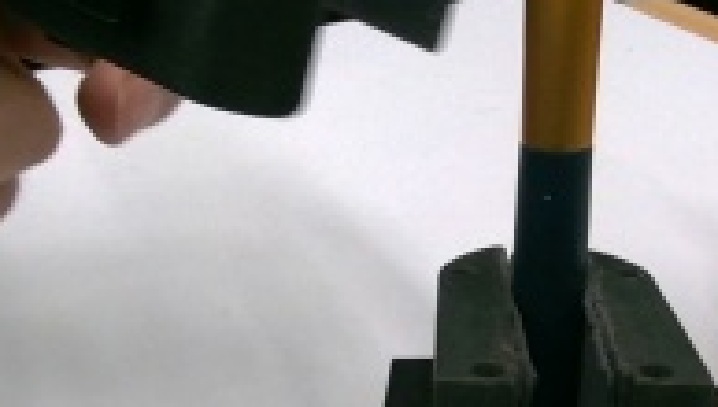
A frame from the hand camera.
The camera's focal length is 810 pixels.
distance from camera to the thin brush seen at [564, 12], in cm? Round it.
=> 8 centimetres
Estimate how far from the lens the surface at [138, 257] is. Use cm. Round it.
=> 31 centimetres
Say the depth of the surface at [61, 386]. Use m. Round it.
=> 0.25 metres
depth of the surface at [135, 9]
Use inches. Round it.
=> 4 inches
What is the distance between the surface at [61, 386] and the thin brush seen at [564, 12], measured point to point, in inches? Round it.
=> 8 inches
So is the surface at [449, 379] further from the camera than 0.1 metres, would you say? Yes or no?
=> no
